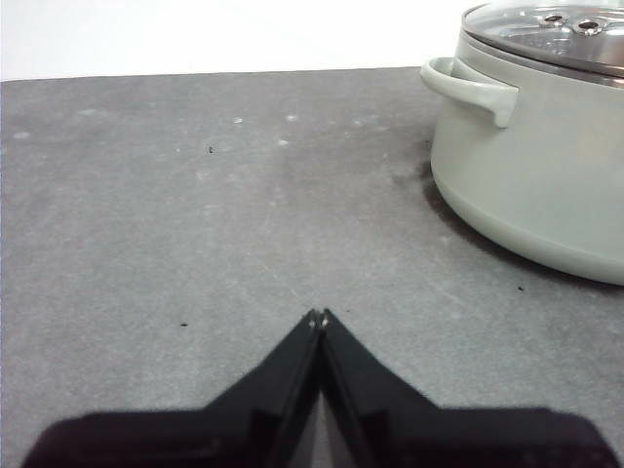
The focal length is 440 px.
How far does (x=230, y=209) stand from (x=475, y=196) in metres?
0.200

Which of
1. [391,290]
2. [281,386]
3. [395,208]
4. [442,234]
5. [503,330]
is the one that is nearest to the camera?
[281,386]

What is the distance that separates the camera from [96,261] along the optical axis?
1.066ft

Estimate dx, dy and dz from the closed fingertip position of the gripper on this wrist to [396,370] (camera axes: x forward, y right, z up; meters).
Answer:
(0.117, 0.043, -0.050)

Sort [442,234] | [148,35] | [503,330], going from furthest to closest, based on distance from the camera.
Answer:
[148,35] → [442,234] → [503,330]

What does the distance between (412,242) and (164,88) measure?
0.482 meters

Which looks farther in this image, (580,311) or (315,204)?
(315,204)

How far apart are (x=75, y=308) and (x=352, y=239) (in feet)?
0.652

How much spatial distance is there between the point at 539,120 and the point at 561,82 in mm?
23

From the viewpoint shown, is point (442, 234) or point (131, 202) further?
point (131, 202)

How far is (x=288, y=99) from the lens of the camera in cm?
61.4

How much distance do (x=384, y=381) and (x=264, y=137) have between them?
1.483 feet

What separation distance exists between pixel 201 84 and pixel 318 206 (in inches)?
15.27

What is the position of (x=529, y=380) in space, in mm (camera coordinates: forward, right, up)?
(245, 116, -80)

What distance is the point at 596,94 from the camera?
0.234 meters

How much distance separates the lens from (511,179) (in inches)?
11.27

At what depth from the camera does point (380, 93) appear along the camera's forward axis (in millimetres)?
636

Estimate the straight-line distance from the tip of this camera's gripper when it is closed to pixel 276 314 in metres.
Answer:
0.155

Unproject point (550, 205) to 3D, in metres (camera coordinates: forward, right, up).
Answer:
(0.273, 0.142, 0.018)

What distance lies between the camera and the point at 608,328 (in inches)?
10.84

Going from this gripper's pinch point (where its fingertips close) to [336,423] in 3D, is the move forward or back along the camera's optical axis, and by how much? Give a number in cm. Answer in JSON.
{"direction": "back", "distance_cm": 3.6}

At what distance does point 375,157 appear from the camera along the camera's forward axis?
47.0 cm

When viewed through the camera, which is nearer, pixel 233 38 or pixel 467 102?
pixel 467 102

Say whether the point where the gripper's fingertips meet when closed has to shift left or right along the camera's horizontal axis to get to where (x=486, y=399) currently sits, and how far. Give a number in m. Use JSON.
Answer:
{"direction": "right", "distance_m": 0.088}

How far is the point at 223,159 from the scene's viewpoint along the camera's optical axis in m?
0.464

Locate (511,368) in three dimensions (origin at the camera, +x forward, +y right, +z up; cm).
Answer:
(25.1, 10.8, -7.5)

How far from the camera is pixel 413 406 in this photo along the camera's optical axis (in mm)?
78
